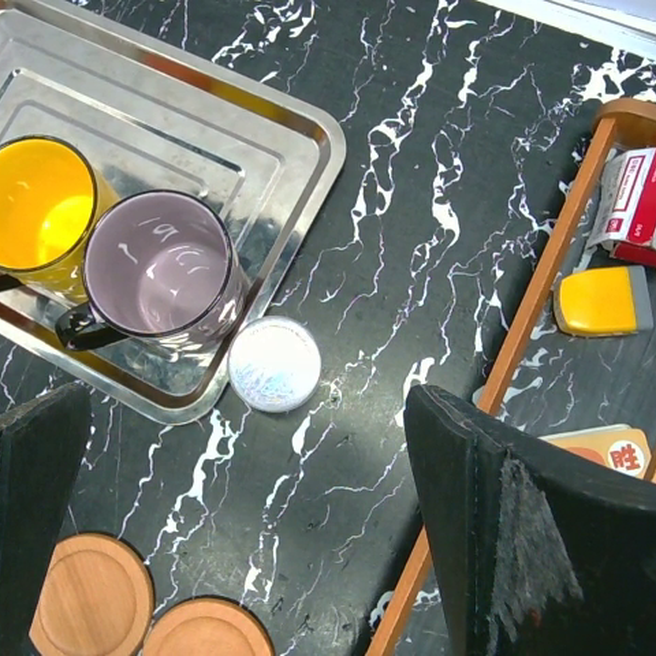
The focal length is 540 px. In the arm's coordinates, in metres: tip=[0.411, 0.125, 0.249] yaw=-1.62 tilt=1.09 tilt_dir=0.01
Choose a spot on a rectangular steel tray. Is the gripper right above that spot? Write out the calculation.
Rectangular steel tray: at (157, 116)
Spot straight below the gripper: (295, 425)
Offset right in the picture ≈ -0.105 m
Offset up in the picture ≈ 0.241 m
Picture right, in the arm's axes = (cos(yaw), sin(yaw)) = (cos(-1.62), sin(-1.62)) = (-0.049, -0.999)
Picture up, in the arm's axes = (-sin(yaw), cos(yaw)) = (0.999, -0.049)
Move = offset right · picture right + offset up · picture up = -0.105 · (-0.049, -0.999) + 0.241 · (0.999, -0.049) = (0.246, 0.093) m
Goal = tip + move = (0.411, 0.125) + (0.246, 0.093) = (0.657, 0.218) m
Distance to move = √(0.246² + 0.093²) = 0.263 m
Lined up (within 0.02 m)? 0.263 ≥ 0.02, so no
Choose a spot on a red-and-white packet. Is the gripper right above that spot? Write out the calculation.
Red-and-white packet: at (655, 190)
Spot straight below the gripper: (295, 425)
Offset right in the picture ≈ 0.235 m
Offset up in the picture ≈ 0.144 m
Picture right, in the arm's axes = (cos(yaw), sin(yaw)) = (cos(-1.62), sin(-1.62)) = (-0.049, -0.999)
Picture up, in the arm's axes = (-sin(yaw), cos(yaw)) = (0.999, -0.049)
Move = offset right · picture right + offset up · picture up = 0.235 · (-0.049, -0.999) + 0.144 · (0.999, -0.049) = (0.132, -0.242) m
Goal = tip + move = (0.411, 0.125) + (0.132, -0.242) = (0.543, -0.117) m
Distance to move = √(0.132² + (-0.242)²) = 0.276 m
Lined up (within 0.02 m)? 0.276 ≥ 0.02, so no
